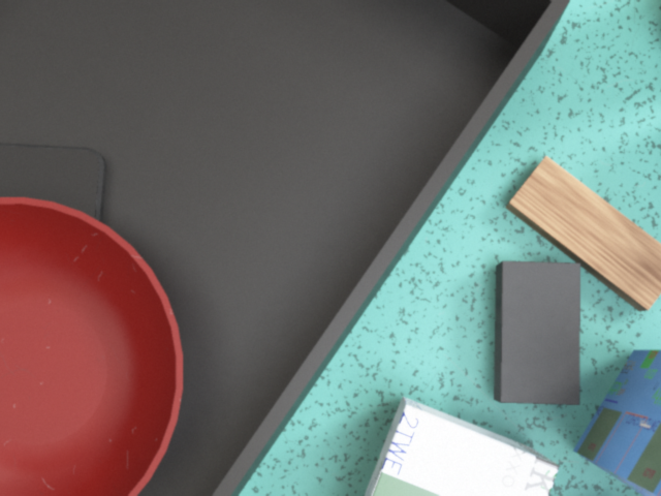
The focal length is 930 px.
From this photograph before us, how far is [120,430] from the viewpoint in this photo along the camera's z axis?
1.487 ft

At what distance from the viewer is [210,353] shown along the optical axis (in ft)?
1.536

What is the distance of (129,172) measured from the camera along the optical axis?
480 millimetres

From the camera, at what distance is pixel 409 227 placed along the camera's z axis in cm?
39.7

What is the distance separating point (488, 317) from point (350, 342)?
0.070 m

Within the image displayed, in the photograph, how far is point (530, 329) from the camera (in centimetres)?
43.8

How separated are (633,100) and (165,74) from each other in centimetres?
24.1

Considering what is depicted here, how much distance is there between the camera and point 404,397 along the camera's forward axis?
0.461m

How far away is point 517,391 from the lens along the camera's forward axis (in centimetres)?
43.5

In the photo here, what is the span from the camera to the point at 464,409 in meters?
0.461

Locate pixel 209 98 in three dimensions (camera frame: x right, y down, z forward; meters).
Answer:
(-0.062, -0.077, 0.482)

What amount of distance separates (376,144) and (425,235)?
5.3 cm

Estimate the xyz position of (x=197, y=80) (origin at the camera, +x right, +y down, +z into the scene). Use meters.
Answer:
(-0.068, -0.086, 0.484)

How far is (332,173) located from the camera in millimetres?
475

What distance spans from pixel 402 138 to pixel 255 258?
9.6 centimetres

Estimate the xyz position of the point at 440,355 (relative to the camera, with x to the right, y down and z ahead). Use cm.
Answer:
(5.5, 5.4, 46.5)

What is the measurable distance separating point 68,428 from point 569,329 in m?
0.247

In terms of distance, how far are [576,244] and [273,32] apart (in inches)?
7.42
